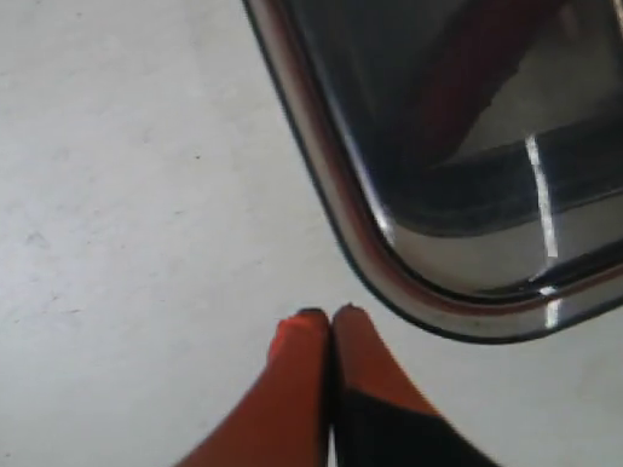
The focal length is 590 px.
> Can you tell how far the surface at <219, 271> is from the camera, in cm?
24.4 cm.
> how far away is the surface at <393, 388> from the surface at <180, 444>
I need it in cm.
19.3 cm.
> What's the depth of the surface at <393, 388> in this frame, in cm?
8.7 cm.
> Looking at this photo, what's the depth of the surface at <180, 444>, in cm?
25.6 cm.
